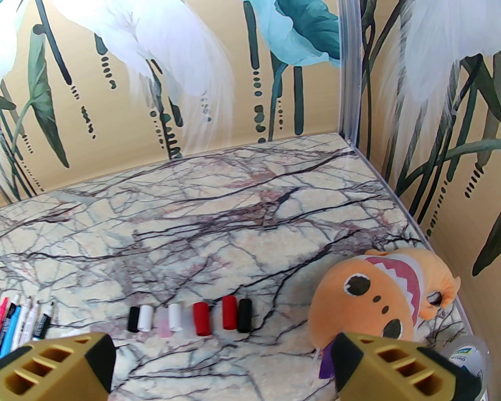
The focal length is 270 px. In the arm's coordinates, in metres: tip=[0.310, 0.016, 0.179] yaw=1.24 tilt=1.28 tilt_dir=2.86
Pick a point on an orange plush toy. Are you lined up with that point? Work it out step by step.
Orange plush toy: at (383, 290)
Where the gripper would land if lowered vertically: (255, 382)
Error right in the image: about 0.114 m
Error up in the image: about 0.048 m
Image right, in the arm's axes = (cos(yaw), sin(yaw)) = (cos(1.24), sin(1.24)) = (0.325, 0.946)
Image up, in the arm's axes = (-sin(yaw), cos(yaw)) = (-0.946, 0.325)
Move = error right * image right + error up * image up = 0.114 * (0.325, 0.946) + 0.048 * (-0.946, 0.325) = (-0.008, 0.123) m
Target = tip + move = (0.310, 0.016) + (-0.008, 0.123) = (0.302, 0.139) m
Distance to move = sqrt((-0.008)^2 + 0.123^2) = 0.123 m
Lined up (within 0.02 m)? 0.123 >= 0.02, so no
